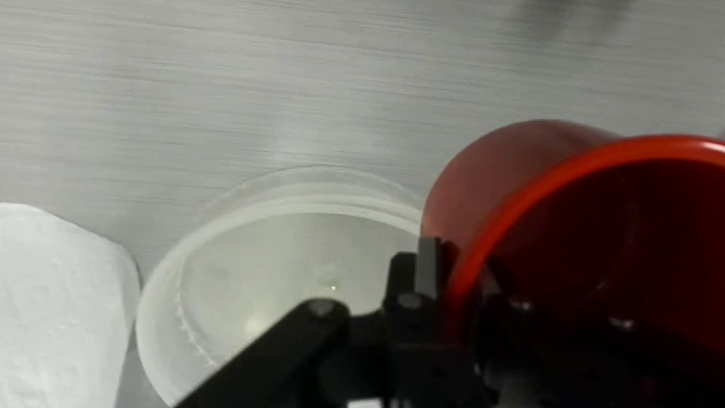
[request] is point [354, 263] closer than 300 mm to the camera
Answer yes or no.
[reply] no
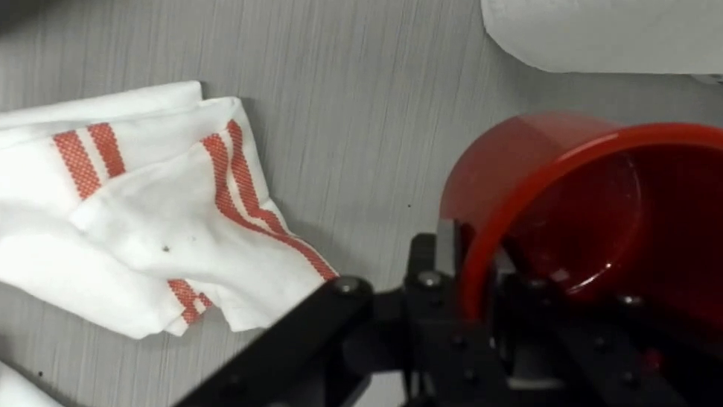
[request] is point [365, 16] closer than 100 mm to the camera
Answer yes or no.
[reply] no
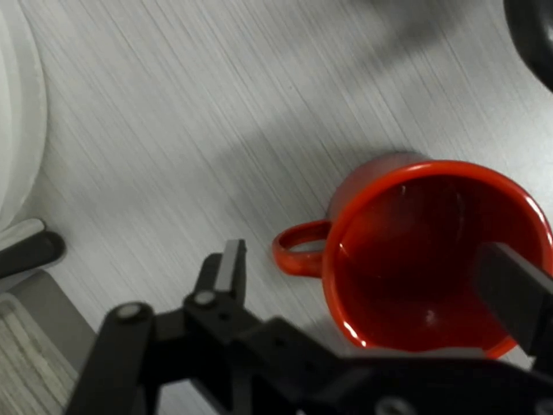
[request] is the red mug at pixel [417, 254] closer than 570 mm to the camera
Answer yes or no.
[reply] yes
